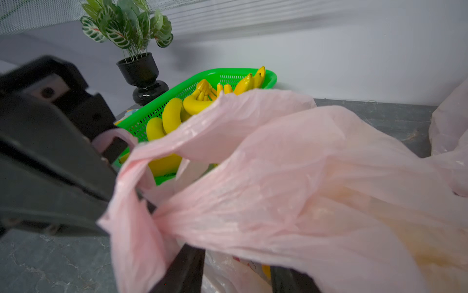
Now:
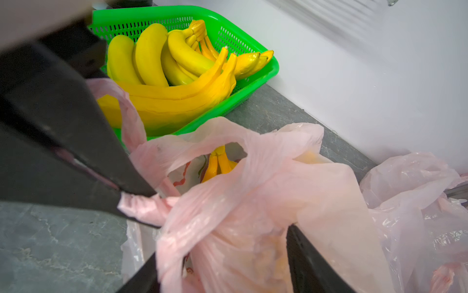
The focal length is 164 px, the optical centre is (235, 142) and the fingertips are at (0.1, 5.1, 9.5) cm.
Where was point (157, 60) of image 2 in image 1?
[178, 121]
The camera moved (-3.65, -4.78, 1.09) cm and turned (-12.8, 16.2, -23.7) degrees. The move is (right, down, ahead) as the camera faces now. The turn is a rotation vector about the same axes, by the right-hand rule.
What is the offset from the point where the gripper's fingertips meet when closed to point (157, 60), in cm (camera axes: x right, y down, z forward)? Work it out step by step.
Match in image 1: (178, 121)
Lens distortion: small, but non-square pixels can throw off triangulation
Estimated depth ~ 25.9 cm
Right of the camera ~ -12.3 cm
Down from the camera ~ -12.0 cm
Offset = (right, down, depth) - fingertips = (-12.3, -12.0, 25.9) - (0.1, 5.1, 9.5) = (-12.4, -17.1, 16.4) cm
Between the fingers? no
